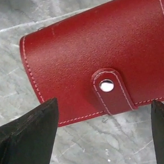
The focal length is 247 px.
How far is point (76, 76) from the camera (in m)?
0.17
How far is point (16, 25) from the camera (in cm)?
19.3
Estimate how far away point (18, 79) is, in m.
0.21
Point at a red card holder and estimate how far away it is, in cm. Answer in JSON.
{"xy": [103, 75], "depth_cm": 16.3}
